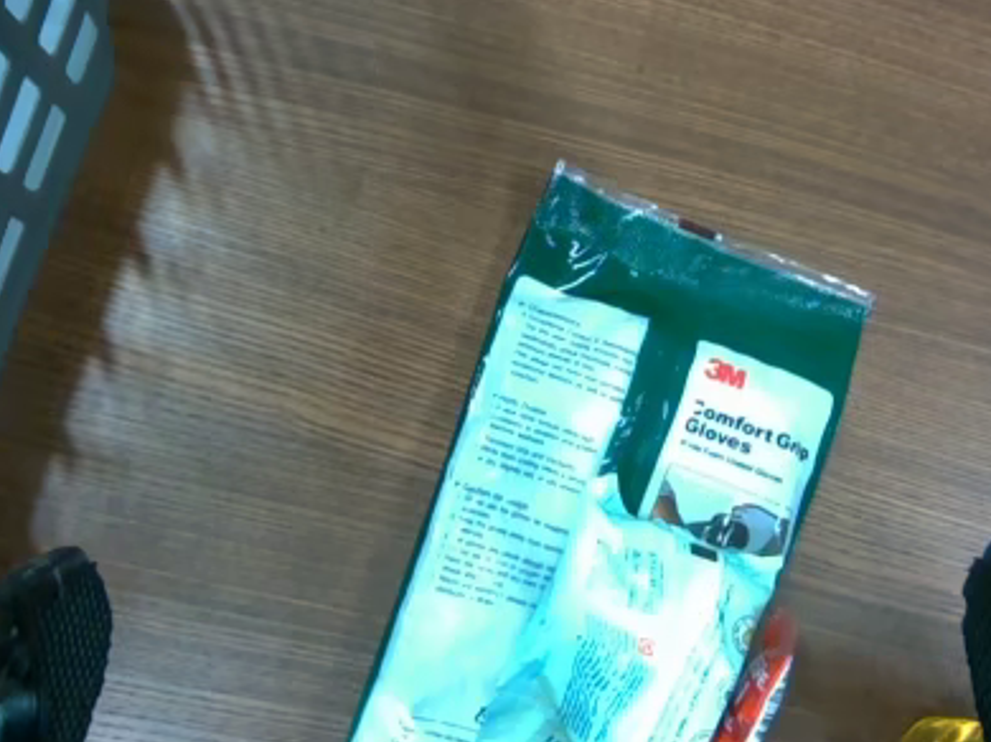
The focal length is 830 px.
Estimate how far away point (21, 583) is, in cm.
8.2
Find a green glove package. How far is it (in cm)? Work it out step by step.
Position in the image: (656, 397)
Edges: (450, 458), (778, 569)
Size in pixels = sqrt((778 - 450)**2 + (569 - 458)**2) = 346 px
Physical size ~ 12.4 cm
Depth = focal length * physical size / size in pixels = 830 * 12.4 / 346 = 29.7 cm
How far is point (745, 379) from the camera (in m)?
0.305
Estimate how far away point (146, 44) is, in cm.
30.8
